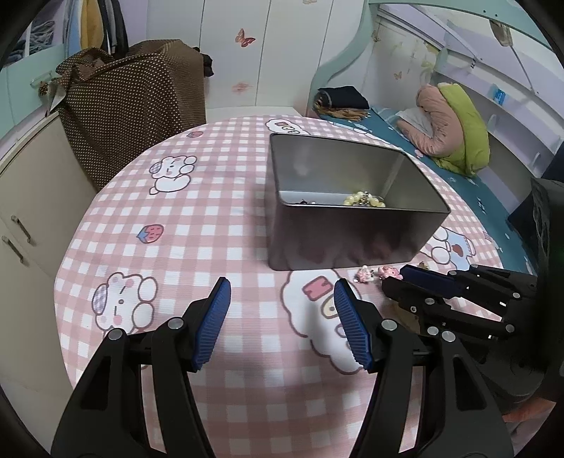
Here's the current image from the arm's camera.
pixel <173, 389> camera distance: 43 mm
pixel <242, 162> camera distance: 257 mm
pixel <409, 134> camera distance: 1183 mm
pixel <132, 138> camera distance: 561 mm
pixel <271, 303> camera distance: 145 mm
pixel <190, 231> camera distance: 178 mm
